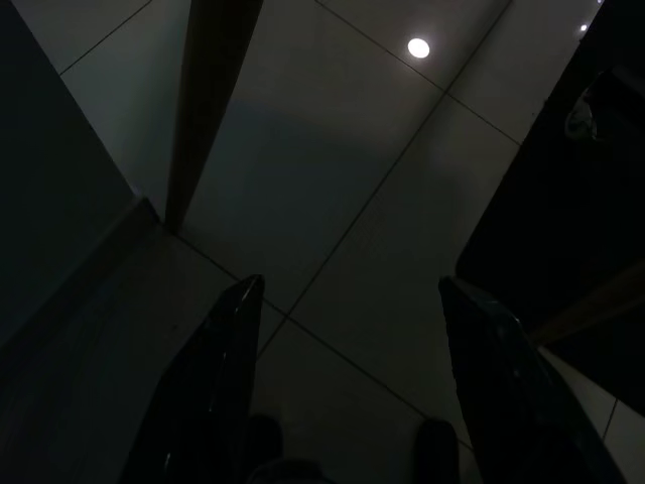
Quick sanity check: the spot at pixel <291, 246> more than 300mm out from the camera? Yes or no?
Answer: yes
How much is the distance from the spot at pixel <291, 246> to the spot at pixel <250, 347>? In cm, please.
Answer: Roughly 66cm in a straight line.
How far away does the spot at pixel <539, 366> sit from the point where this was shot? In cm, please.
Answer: Estimated at 7cm.
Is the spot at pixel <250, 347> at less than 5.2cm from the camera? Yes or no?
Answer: no
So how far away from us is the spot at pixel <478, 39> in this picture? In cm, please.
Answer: I'd say 96cm.
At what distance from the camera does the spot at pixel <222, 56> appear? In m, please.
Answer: Somewhere near 0.34m.
